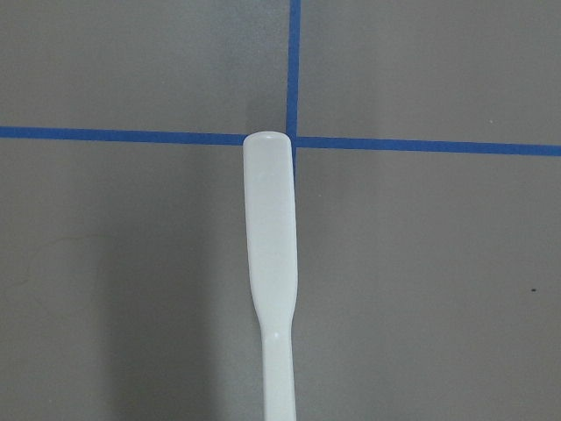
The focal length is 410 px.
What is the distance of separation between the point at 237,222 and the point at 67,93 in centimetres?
18.9

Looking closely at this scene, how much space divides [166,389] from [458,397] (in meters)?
0.264

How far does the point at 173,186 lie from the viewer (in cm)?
36.2

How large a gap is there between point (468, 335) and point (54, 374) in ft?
1.218

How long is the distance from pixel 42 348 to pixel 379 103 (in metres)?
0.371

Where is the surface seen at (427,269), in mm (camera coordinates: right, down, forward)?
(133, 55, 370)

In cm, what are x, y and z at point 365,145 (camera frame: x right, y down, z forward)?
(7.6, -5.8, 36.9)

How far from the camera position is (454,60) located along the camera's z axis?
0.374 metres

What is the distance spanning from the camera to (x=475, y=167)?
373 millimetres

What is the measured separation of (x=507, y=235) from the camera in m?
0.374

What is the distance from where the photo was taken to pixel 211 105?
1.193 ft

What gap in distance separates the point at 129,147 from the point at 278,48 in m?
0.161

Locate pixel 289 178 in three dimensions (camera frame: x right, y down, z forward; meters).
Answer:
(0.006, -0.024, 0.312)

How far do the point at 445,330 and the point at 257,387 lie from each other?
0.178 metres

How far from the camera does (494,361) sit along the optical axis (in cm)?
37.1

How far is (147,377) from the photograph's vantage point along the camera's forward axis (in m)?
0.358

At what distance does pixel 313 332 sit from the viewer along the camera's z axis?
0.365 m

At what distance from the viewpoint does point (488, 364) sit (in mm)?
371
